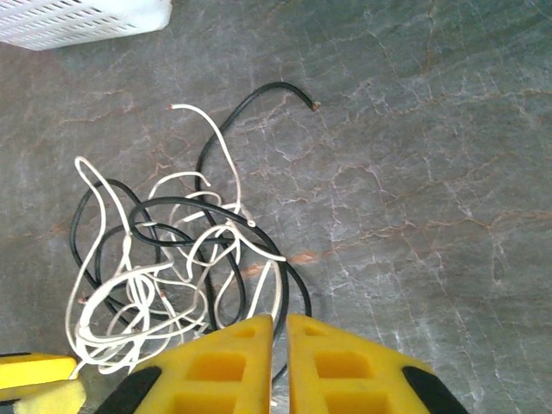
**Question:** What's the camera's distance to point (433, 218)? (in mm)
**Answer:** Looks like 155mm.

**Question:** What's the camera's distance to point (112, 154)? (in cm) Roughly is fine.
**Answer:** The camera is 27cm from point (112, 154).

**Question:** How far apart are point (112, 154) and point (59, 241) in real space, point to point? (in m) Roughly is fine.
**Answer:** Best guess: 0.09m.

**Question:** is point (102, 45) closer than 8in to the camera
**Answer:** no

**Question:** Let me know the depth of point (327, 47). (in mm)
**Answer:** Roughly 196mm.

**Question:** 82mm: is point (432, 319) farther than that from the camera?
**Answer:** yes

